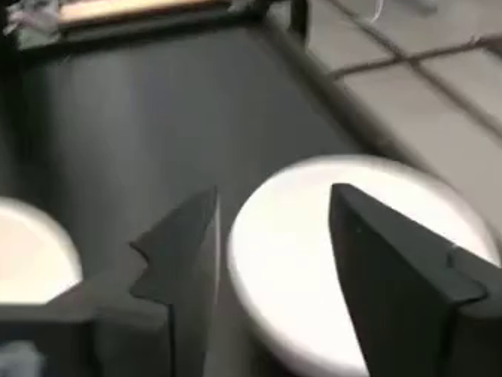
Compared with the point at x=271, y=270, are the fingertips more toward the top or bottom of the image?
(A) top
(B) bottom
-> A
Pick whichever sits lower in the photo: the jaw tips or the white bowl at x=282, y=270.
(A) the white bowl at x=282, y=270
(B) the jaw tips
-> A
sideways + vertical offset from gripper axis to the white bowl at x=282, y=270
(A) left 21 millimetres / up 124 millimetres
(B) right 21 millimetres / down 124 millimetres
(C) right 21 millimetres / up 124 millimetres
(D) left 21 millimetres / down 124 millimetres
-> B
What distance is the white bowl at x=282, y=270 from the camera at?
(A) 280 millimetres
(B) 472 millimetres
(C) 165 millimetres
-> A
